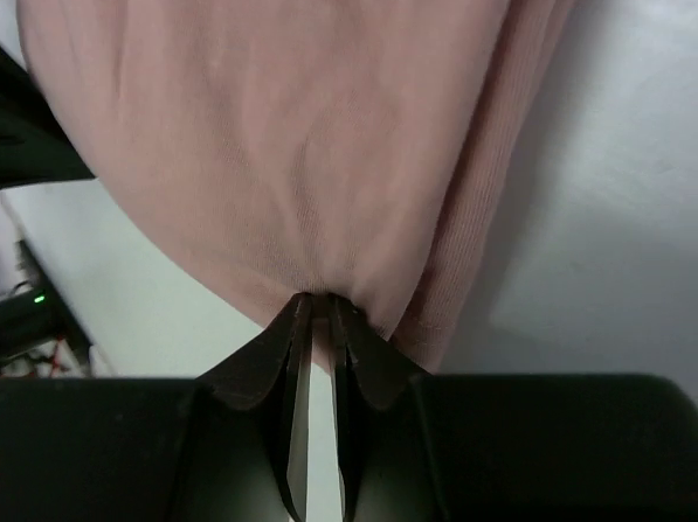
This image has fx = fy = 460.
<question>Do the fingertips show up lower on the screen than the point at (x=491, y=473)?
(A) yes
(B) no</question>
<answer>B</answer>
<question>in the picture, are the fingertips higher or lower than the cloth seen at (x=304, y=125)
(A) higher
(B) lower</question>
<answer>B</answer>
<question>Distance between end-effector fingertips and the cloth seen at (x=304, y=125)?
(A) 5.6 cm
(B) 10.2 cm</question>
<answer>A</answer>
